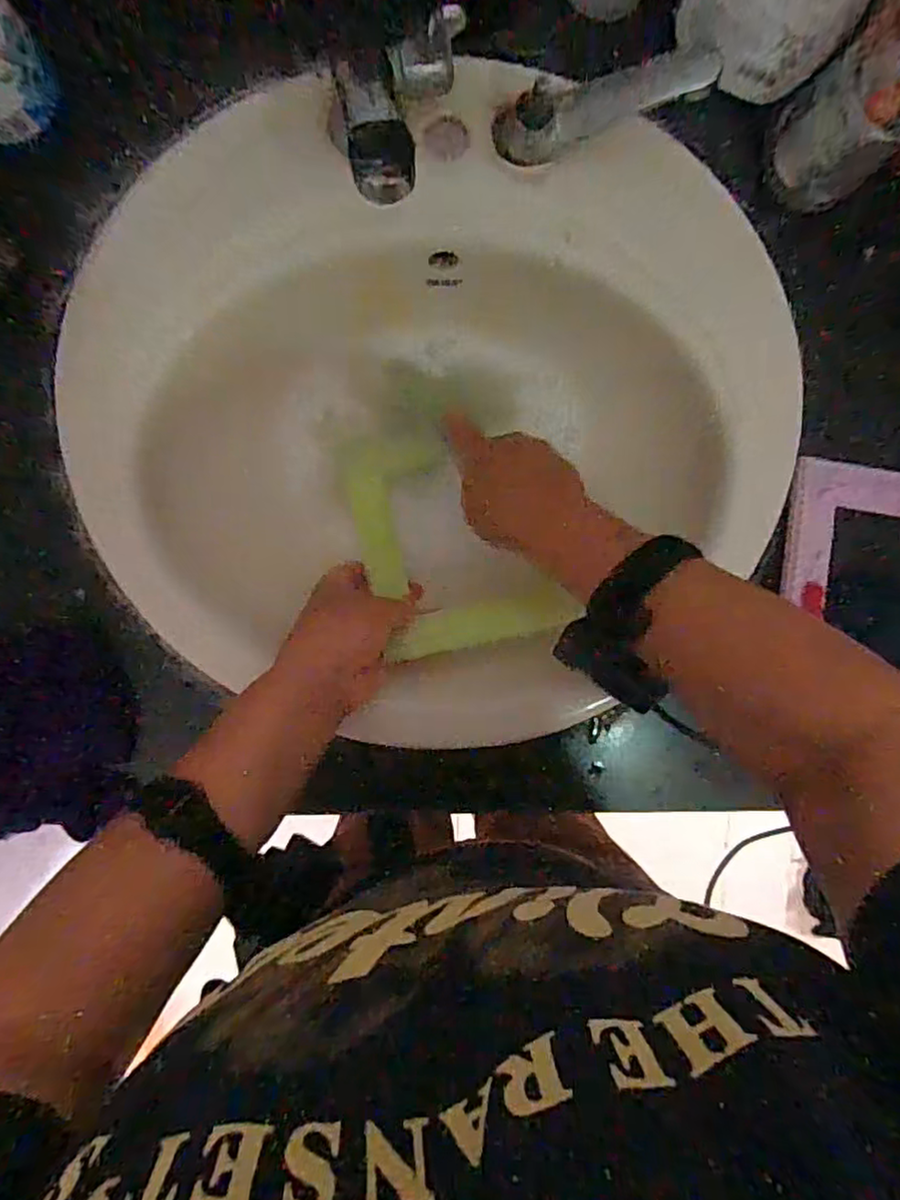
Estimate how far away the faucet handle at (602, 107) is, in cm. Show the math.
Edge pixels: (497, 154), (713, 52)
Real span: about 14.5 cm
Span in the image = sqrt((713 - 497)^2 + (154 - 52)^2) = 239 px
Focal length: about 630 px
Distance from the camera = focal length * real span / span in the image = 630 * 14.5 / 239 = 38.2 cm
